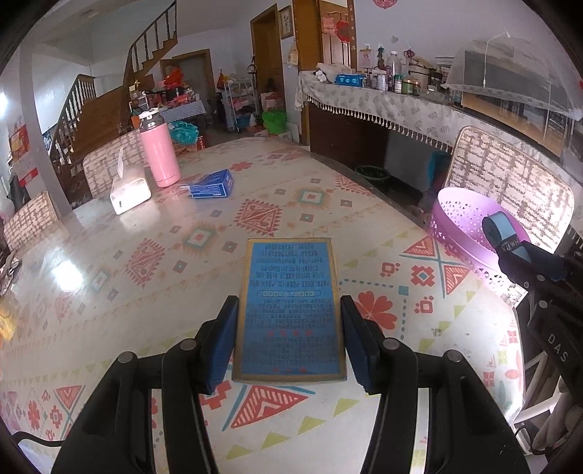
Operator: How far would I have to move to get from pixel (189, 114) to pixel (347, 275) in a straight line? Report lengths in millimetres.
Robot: around 2974mm
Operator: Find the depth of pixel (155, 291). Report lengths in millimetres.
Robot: around 238mm
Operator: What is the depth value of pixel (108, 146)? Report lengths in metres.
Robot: around 0.656m
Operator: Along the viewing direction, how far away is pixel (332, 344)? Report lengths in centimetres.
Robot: around 9.7cm
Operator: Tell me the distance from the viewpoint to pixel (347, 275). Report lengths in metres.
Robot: around 0.240m
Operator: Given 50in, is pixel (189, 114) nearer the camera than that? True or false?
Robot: false
